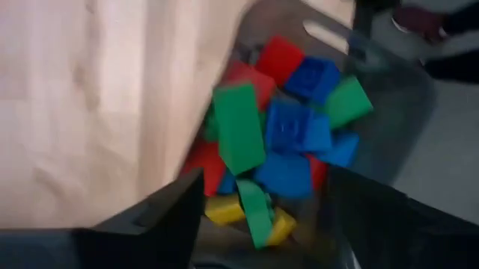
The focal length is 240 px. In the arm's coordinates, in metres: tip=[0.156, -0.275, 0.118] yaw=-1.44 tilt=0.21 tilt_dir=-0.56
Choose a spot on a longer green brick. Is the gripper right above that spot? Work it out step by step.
Longer green brick: pixel (240, 128)
Spot straight below the gripper: (244, 148)
Error right in the picture ≈ -0.002 m
Error up in the picture ≈ 0.014 m
Picture right, in the arm's axes = (cos(yaw), sin(yaw)) = (cos(-1.44), sin(-1.44)) = (0.130, -0.991)
Picture up, in the arm's axes = (-sin(yaw), cos(yaw)) = (0.991, 0.130)
Move = error right × picture right + error up × picture up = -0.002 × (0.130, -0.991) + 0.014 × (0.991, 0.130) = (0.014, 0.004) m
New position = tip + move = (0.156, -0.275) + (0.014, 0.004) = (0.170, -0.271) m
Length of the move = √(0.014² + 0.004²) = 0.015 m
Lined up (within 0.02 m)? 0.015 < 0.02, so yes
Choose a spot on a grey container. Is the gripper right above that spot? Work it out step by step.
Grey container: pixel (389, 149)
Spot straight below the gripper: (244, 148)
Error right in the picture ≈ 0.108 m
Error up in the picture ≈ -0.004 m
Picture right, in the arm's axes = (cos(yaw), sin(yaw)) = (cos(-1.44), sin(-1.44)) = (0.130, -0.991)
Picture up, in the arm's axes = (-sin(yaw), cos(yaw)) = (0.991, 0.130)
Move = error right × picture right + error up × picture up = 0.108 × (0.130, -0.991) + (-0.004) × (0.991, 0.130) = (0.010, -0.108) m
New position = tip + move = (0.156, -0.275) + (0.010, -0.108) = (0.166, -0.383) m
Length of the move = √(0.010² + (-0.108)²) = 0.108 m
Lined up (within 0.02 m)? 0.108 ≥ 0.02, so no
